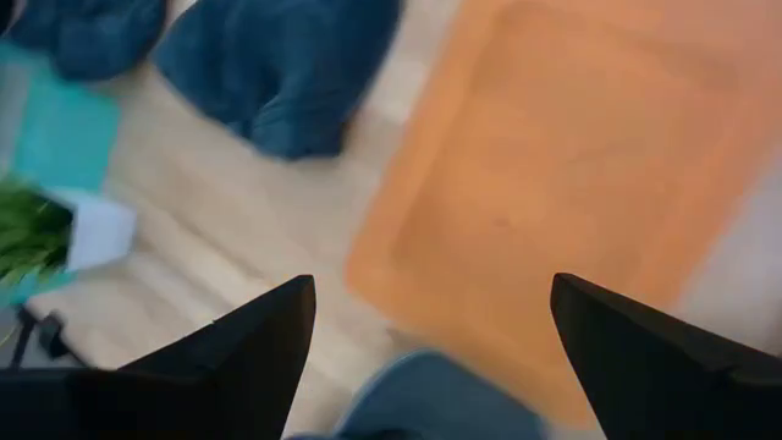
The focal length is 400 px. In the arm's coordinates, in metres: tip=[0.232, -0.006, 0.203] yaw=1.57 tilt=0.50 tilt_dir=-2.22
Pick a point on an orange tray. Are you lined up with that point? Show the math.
Orange tray: at (551, 159)
Spot straight below the gripper: (516, 232)
Offset right in the image ≈ 0.023 m
Offset up in the image ≈ 0.054 m
Image right, in the arm's axes = (cos(yaw), sin(yaw)) = (cos(1.57), sin(1.57)) = (0.001, 1.000)
Image up, in the arm's axes = (-sin(yaw), cos(yaw)) = (-1.000, 0.001)
Move = offset right · image right + offset up · image up = 0.023 · (0.001, 1.000) + 0.054 · (-1.000, 0.001) = (-0.054, 0.023) m
Goal = tip + move = (0.232, -0.006) + (-0.054, 0.023) = (0.178, 0.017) m
Distance to move = √((-0.054)² + 0.023²) = 0.059 m
Lined up (within 0.02 m)? 0.059 ≥ 0.02, so no
